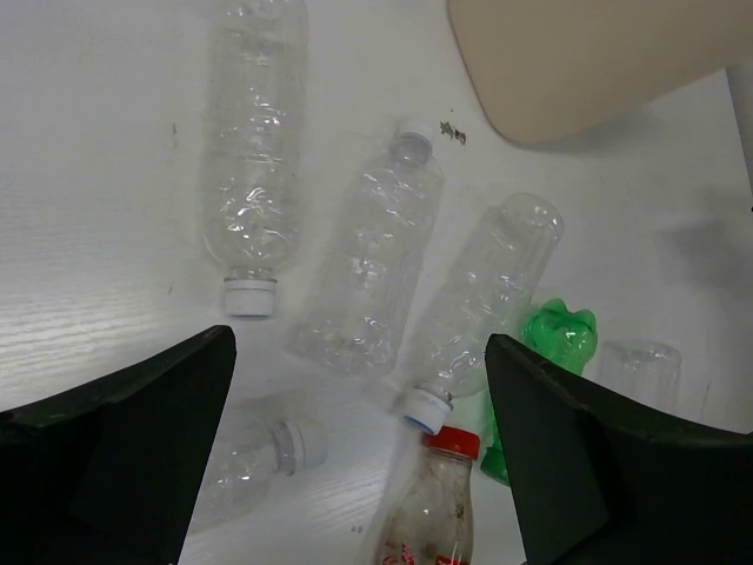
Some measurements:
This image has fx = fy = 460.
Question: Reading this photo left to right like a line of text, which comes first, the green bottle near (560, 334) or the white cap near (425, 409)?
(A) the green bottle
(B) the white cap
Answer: (B)

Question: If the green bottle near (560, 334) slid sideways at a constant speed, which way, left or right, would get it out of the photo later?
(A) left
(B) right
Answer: (A)

